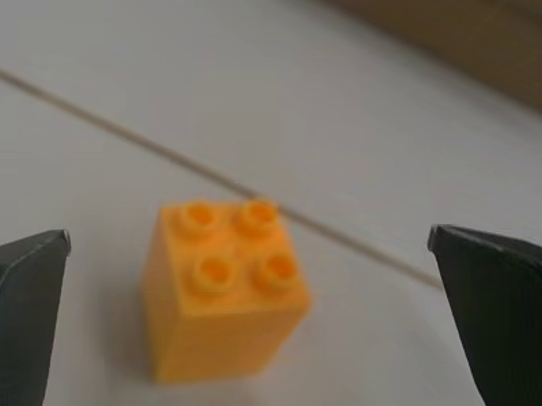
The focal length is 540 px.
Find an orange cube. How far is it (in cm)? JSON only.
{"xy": [226, 292], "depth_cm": 11.6}
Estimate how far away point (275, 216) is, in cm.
13.0
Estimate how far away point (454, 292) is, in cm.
9.4
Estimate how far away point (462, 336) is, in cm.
9.0
